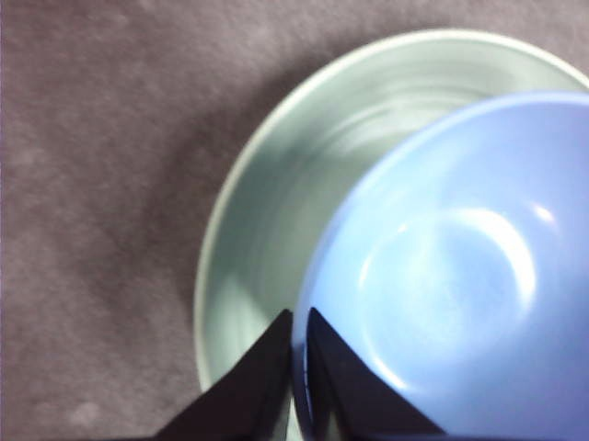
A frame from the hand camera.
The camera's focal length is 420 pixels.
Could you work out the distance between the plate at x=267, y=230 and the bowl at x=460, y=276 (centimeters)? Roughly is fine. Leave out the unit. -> 8
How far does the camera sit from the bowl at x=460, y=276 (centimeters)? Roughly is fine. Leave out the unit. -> 16
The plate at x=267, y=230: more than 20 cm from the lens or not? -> no
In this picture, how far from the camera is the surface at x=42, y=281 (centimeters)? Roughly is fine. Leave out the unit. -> 14
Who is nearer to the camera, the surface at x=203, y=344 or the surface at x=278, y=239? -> surface at x=203, y=344
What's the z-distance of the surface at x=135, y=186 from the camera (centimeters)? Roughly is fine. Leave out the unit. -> 15
